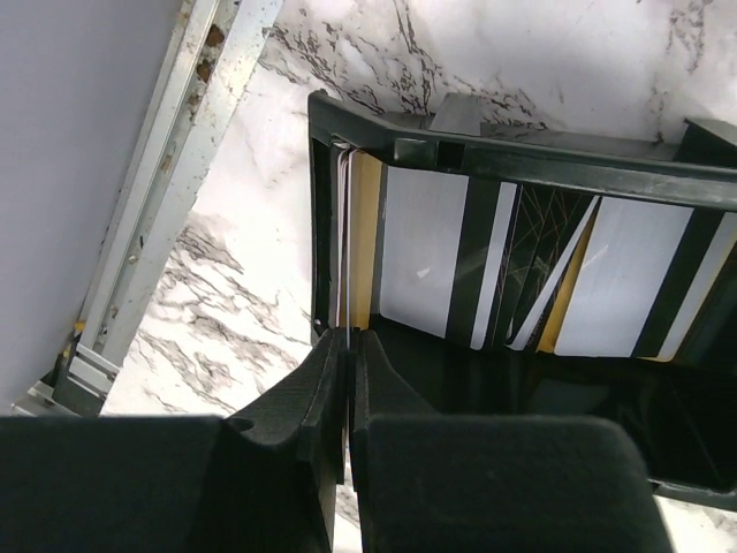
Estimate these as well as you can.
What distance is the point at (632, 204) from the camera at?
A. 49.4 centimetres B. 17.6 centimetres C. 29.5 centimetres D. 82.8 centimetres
B. 17.6 centimetres
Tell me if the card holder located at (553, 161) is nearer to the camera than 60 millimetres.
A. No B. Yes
A. No
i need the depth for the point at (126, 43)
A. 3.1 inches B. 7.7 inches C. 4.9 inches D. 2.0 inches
B. 7.7 inches
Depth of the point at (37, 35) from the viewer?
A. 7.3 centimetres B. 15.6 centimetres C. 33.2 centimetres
B. 15.6 centimetres
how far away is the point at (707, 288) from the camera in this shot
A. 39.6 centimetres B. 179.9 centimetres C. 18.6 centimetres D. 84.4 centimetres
C. 18.6 centimetres
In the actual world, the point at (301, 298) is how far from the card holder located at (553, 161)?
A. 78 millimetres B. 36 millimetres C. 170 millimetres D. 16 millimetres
C. 170 millimetres
